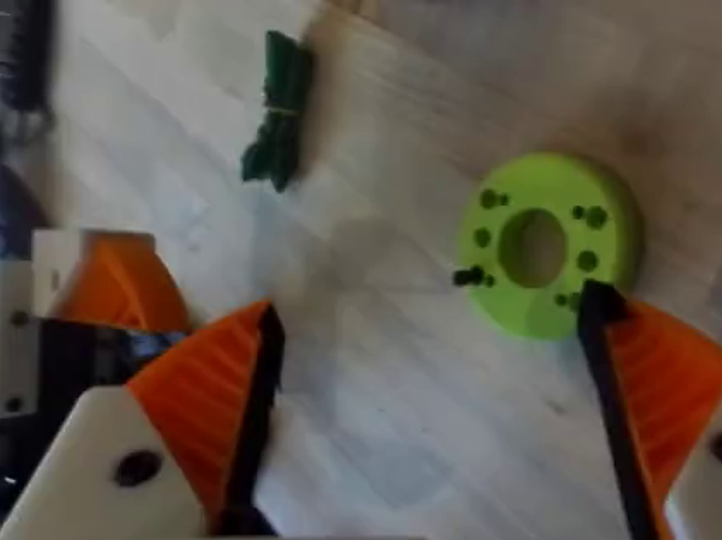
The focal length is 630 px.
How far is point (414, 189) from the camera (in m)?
0.376
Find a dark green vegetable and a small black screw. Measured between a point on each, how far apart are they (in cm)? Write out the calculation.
Dark green vegetable: at (276, 112), depth: about 42.5 cm
Small black screw: at (470, 273), depth: about 32.2 cm
Offset in the image plane: about 16.7 cm
Depth offset = 42.5 - 32.2 = 10.3 cm
Straight-line distance = sqrt(offset in the image plane^2 + depth offset^2) = sqrt(16.7^2 + 10.3^2) = 19.6 cm
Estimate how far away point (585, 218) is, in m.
0.283
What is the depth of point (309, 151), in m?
0.439
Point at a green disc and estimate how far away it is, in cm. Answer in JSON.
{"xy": [547, 240], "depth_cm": 31.5}
